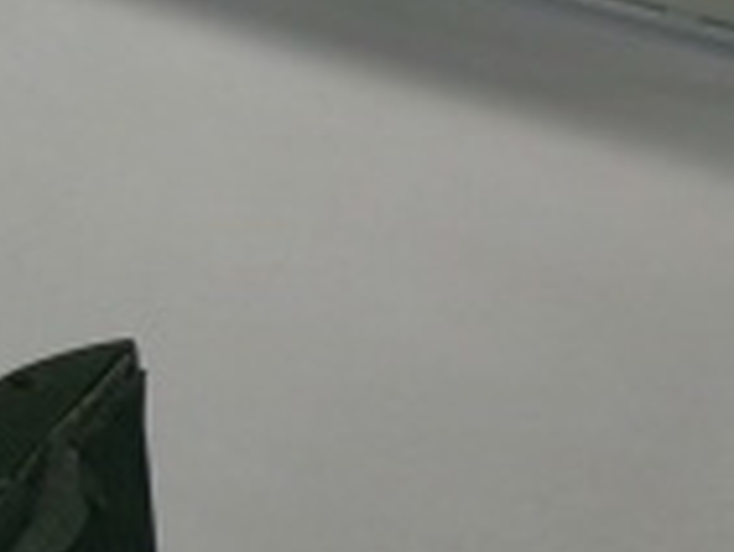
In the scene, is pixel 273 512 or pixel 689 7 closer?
pixel 273 512

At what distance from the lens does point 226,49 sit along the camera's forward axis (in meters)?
0.317

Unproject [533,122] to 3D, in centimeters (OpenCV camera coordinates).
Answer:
(4.1, -3.7, 27.6)

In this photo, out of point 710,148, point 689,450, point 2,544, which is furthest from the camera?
point 710,148

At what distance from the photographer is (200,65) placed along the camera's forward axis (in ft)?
1.034

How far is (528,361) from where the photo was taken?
23.1cm

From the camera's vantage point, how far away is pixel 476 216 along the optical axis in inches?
10.23

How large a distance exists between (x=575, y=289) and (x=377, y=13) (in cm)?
11.4

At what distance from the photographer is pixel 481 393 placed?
0.229 meters

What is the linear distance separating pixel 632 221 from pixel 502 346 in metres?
0.044

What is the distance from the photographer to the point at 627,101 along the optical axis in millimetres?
275

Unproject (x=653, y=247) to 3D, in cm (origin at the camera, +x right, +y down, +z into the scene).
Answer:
(6.3, -0.6, 24.4)

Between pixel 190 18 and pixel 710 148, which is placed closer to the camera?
pixel 710 148

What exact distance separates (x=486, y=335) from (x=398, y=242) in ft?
0.115

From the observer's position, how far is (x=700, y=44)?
28.3 cm

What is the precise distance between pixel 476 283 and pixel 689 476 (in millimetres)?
65

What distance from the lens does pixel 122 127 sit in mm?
304

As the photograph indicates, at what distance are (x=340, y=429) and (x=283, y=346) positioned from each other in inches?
1.03

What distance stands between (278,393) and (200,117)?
3.65 inches

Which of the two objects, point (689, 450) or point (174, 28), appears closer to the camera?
point (689, 450)

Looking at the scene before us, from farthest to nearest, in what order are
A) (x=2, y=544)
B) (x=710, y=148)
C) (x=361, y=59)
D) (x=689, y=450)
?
(x=361, y=59), (x=710, y=148), (x=689, y=450), (x=2, y=544)

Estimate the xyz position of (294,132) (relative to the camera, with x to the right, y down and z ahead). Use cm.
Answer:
(-1.7, -3.6, 29.0)

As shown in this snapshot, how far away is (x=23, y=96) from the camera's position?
321 mm
